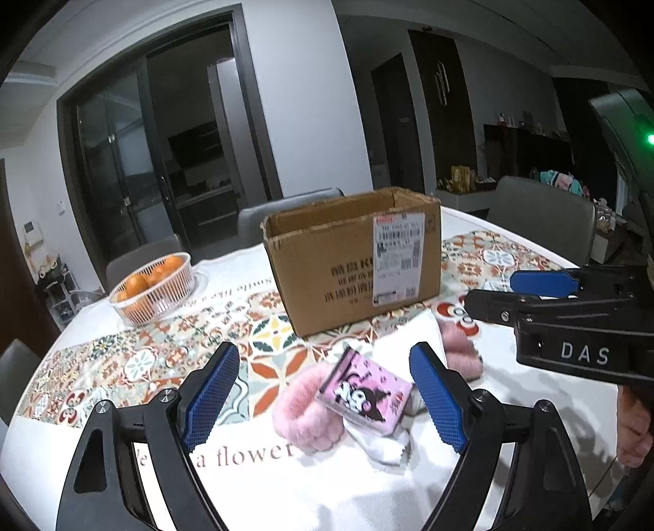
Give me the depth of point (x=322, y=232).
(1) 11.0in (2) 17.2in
(1) 11.0in
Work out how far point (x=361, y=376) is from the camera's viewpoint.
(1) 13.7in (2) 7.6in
(2) 7.6in
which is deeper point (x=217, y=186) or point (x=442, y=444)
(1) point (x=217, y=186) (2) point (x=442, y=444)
(1) point (x=217, y=186)
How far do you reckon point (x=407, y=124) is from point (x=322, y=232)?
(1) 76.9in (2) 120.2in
(2) 120.2in
